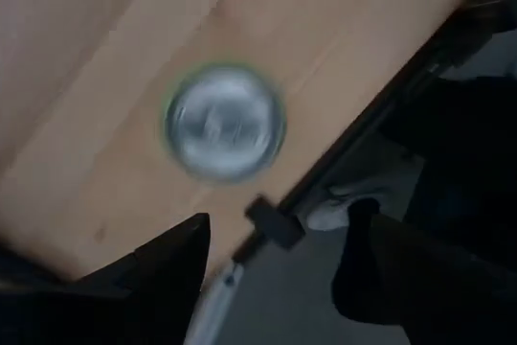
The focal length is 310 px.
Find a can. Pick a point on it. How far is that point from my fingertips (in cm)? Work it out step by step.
Where the fingertips would meet: pixel (293, 229), depth ≈ 11.0 cm
Can: pixel (225, 122), depth ≈ 26.6 cm
Ahead = object depth − fingertip depth = 26.6 − 11.0 = 15.6 cm
Right of the fingertips ≈ -4.3 cm
Down from the fingertips ≈ -6.5 cm
Straight-line distance = √(ahead² + right² + down²) = √(15.6² + (-4.3)² + (-6.5)²) = 17.4 cm
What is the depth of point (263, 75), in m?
0.260
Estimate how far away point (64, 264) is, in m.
0.279
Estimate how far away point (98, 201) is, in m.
0.267
